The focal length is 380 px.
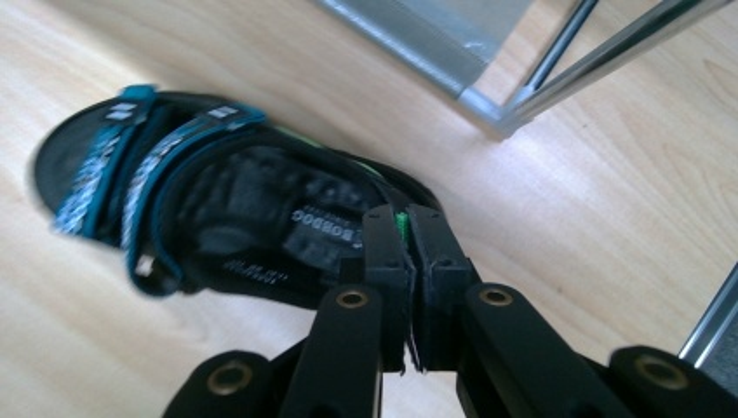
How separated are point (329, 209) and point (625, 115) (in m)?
0.18

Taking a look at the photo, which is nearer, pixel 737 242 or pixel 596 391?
pixel 596 391

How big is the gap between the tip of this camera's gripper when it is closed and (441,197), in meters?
0.10

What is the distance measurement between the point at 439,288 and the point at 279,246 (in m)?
0.11

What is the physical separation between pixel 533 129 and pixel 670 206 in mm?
90

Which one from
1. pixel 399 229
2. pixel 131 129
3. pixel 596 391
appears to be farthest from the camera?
pixel 131 129

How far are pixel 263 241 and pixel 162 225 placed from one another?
0.04 meters

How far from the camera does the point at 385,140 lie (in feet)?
0.68

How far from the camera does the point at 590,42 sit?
0.21 m

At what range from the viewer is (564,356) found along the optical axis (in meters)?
0.06

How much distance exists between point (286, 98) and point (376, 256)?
15.1 centimetres

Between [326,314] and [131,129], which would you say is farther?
[131,129]

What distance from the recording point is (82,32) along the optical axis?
204mm

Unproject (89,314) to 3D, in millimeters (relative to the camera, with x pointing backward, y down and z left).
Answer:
(-196, 55, 146)

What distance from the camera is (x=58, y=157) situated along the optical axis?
15.8 cm

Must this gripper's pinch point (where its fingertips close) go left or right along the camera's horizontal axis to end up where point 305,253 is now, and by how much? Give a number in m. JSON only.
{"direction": "left", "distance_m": 0.038}

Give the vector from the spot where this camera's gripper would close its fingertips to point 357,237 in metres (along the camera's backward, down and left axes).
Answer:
(-0.065, 0.007, 0.014)

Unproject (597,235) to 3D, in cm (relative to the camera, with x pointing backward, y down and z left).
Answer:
(-21.1, 1.5, -12.9)

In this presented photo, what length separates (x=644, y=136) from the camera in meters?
0.21

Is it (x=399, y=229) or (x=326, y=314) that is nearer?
(x=326, y=314)

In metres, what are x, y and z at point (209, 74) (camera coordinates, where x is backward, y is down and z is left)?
(-0.206, -0.074, 0.087)

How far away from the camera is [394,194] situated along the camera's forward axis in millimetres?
173

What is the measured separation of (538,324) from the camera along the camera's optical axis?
0.06 metres

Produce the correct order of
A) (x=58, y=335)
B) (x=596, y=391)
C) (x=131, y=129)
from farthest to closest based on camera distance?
(x=58, y=335) → (x=131, y=129) → (x=596, y=391)

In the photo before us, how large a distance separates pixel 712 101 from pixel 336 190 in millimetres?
223

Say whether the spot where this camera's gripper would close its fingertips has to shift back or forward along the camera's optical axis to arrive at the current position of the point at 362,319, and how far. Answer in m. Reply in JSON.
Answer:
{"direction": "back", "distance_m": 0.048}

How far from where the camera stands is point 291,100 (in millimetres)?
207
